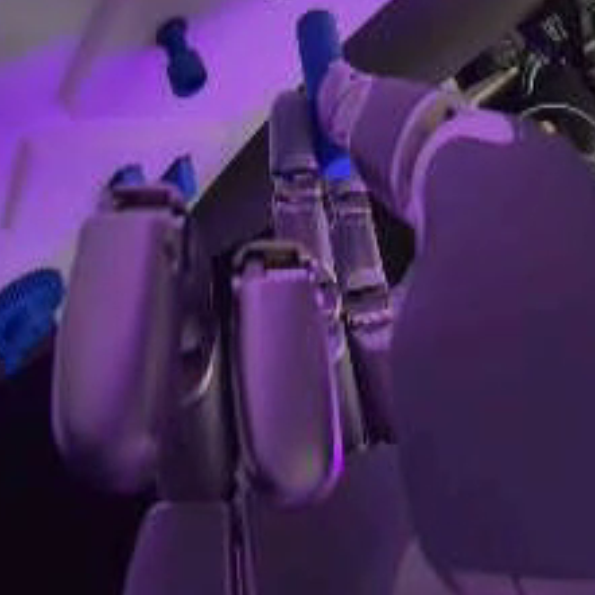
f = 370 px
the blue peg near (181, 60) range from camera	0.115 m.
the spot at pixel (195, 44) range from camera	0.132 m.
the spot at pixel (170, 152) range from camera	0.197 m.
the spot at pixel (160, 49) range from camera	0.123 m.
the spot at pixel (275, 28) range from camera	0.156 m.
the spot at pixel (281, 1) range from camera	0.138 m.
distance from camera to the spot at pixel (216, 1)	0.117 m.
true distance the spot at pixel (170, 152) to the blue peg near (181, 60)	0.087 m.
